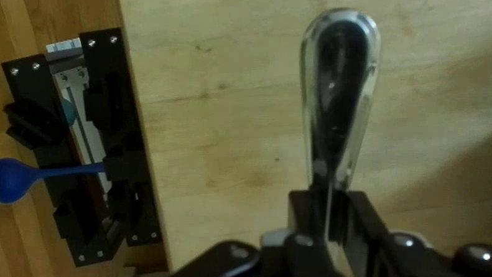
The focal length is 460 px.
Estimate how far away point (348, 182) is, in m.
0.161
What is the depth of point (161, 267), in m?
1.186
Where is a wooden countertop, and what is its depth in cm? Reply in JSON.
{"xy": [226, 85], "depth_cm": 20.6}
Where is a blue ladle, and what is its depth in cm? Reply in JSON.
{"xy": [10, 180], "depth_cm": 82.9}
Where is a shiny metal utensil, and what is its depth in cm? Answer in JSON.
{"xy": [340, 85], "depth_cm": 14.6}
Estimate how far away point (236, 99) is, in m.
0.208
